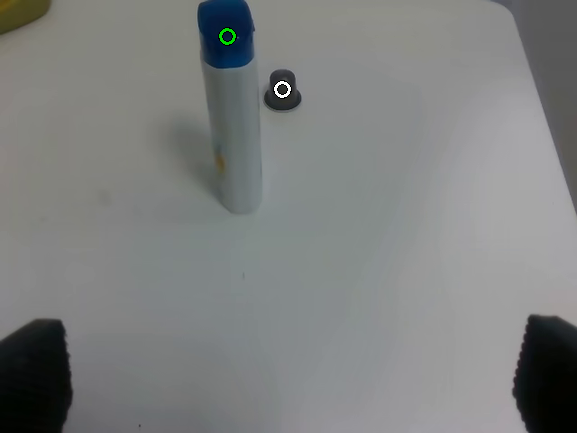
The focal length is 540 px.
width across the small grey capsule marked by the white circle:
2.8 centimetres
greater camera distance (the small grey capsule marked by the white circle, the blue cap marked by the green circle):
the small grey capsule
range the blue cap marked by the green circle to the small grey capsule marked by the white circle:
19.0 centimetres
